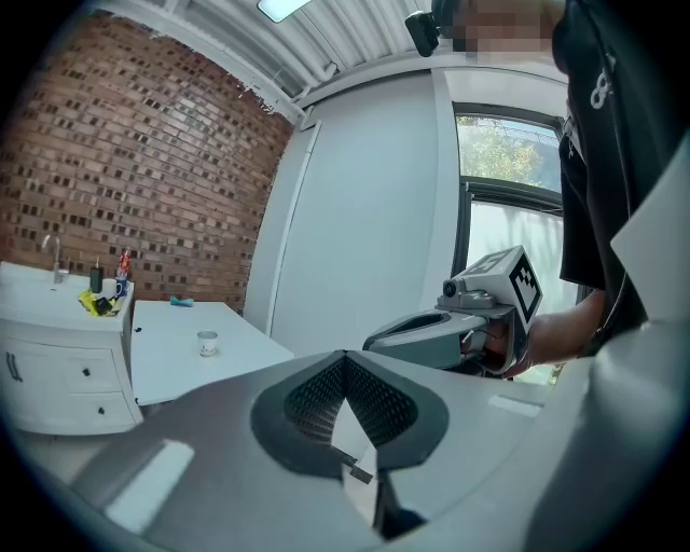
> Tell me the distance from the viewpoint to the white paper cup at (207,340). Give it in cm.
44.2
